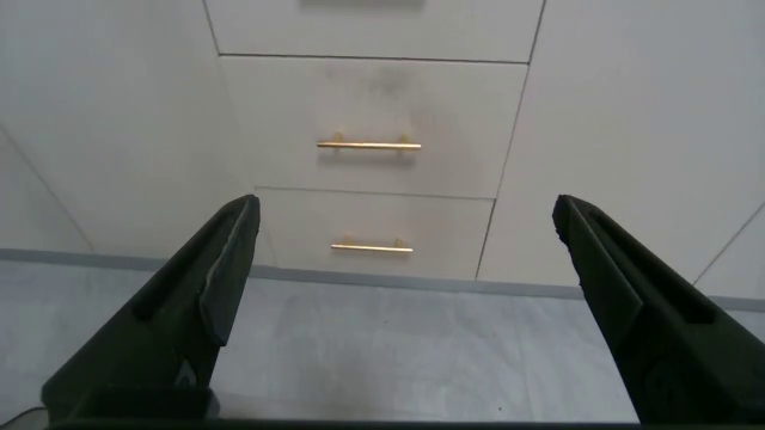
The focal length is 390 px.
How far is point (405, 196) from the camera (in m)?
0.658
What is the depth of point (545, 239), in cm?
71.7
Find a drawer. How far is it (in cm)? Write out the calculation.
Location: (397, 29)
Edges: (214, 31), (534, 31)
Apparent size = 534 - 214 = 320 px
Real size: about 39.3 cm
Depth = focal length * real size / apparent size = 390 * 39.3 / 320 = 47.9 cm
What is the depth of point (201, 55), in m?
0.506
